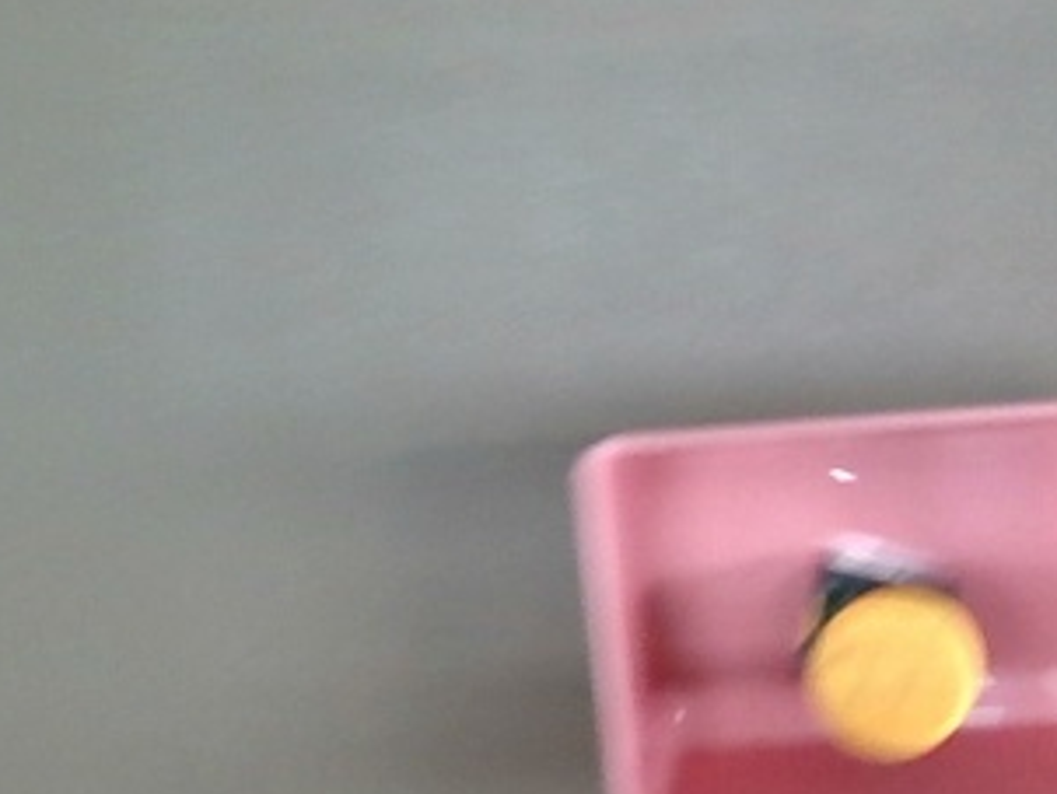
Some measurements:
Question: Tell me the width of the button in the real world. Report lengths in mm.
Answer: 43 mm

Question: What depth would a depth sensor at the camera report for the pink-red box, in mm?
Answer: 396 mm

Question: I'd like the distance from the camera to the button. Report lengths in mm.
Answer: 315 mm

